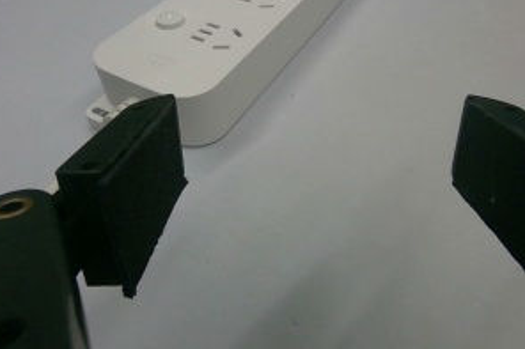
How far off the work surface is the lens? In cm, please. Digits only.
13.9
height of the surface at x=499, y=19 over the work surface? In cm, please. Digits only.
0.0
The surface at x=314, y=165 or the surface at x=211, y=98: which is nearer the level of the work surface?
surface at x=314, y=165
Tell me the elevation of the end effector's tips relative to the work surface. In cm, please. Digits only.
5.4
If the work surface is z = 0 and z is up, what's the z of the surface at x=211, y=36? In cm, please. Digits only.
3.2
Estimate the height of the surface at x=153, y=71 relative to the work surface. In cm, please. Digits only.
3.2
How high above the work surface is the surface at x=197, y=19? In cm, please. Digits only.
3.2
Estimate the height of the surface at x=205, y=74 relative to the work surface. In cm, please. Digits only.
3.2
